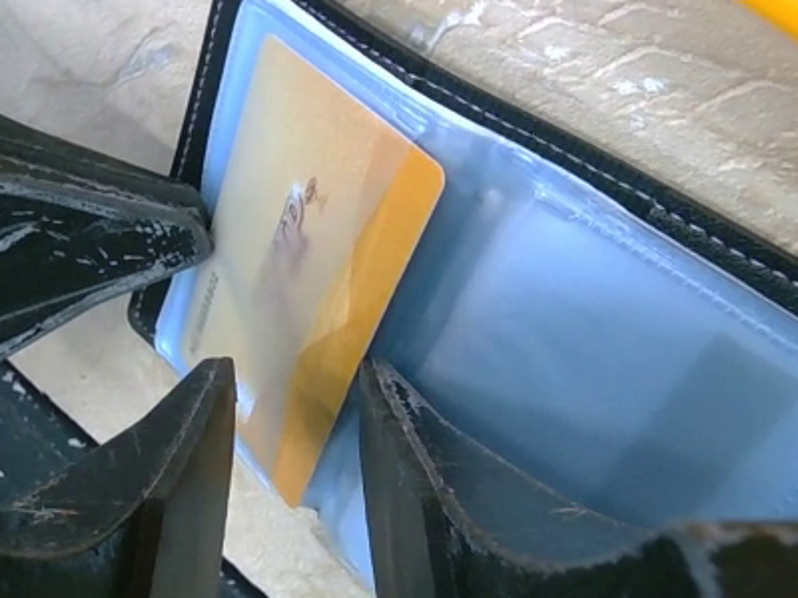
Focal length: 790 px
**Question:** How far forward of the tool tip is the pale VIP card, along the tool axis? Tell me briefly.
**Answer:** Around 0.024 meters forward.

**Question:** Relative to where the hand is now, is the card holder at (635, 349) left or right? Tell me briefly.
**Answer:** Right for the card holder.

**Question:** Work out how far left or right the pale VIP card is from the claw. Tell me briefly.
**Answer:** 0.007 meters right.

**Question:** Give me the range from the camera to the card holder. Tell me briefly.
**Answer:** Depth: 0.117 meters.

